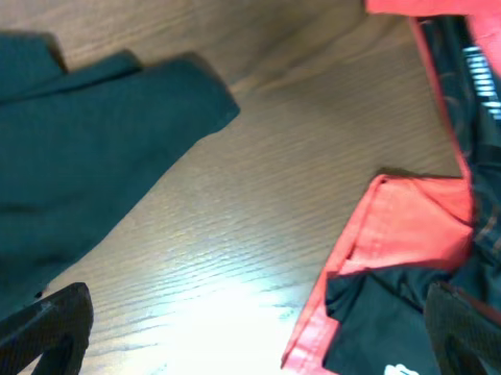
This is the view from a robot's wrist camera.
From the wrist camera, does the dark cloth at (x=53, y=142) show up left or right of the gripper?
left
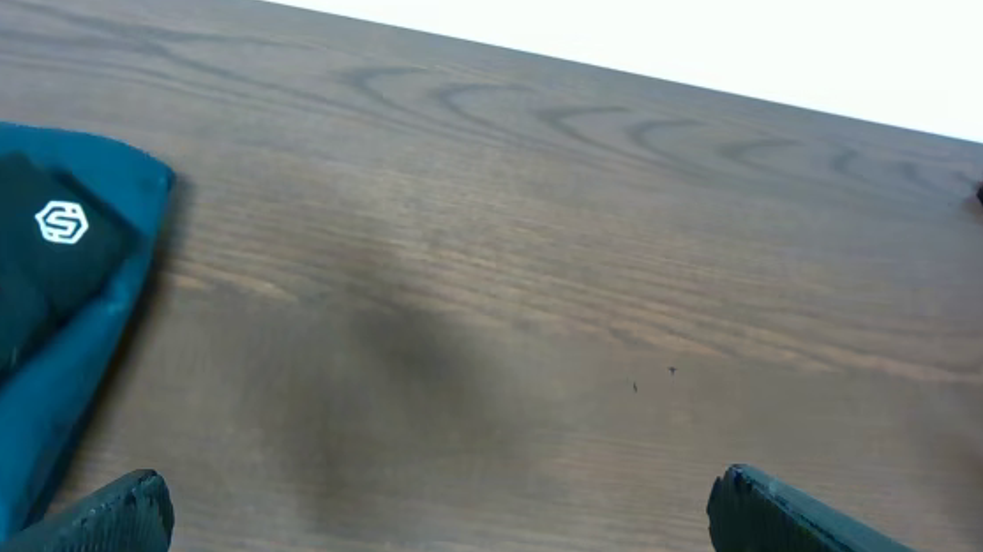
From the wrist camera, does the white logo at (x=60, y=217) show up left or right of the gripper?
left
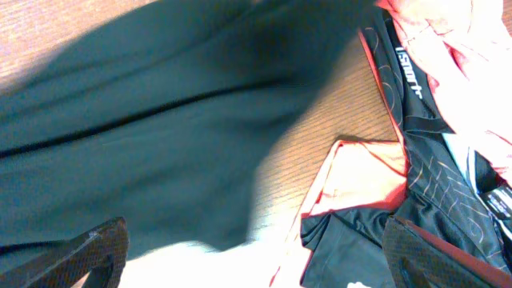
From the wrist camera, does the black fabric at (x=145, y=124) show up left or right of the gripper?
left
